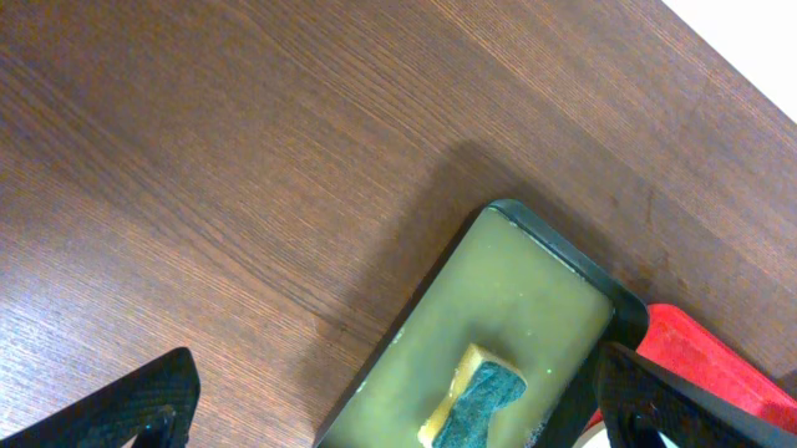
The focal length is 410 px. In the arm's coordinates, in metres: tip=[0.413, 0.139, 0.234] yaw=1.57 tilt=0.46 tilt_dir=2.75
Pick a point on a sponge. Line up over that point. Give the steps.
Sponge: at (488, 383)
Spot straight below the gripper: (344, 257)
Error right in the image: about 0.117 m
Error up in the image: about -0.104 m
Image right, in the arm's axes = (cos(yaw), sin(yaw)) = (cos(1.57), sin(1.57)) = (0.001, 1.000)
Image up, in the arm's axes = (-sin(yaw), cos(yaw)) = (-1.000, 0.001)
Move = error right * image right + error up * image up = 0.117 * (0.001, 1.000) + (-0.104) * (-1.000, 0.001) = (0.104, 0.117) m
New position = tip + move = (0.413, 0.139) + (0.104, 0.117) = (0.517, 0.256) m
Distance to move = sqrt(0.104^2 + 0.117^2) = 0.157 m
Lined up before the move (within 0.02 m)? 0.157 >= 0.02, so no
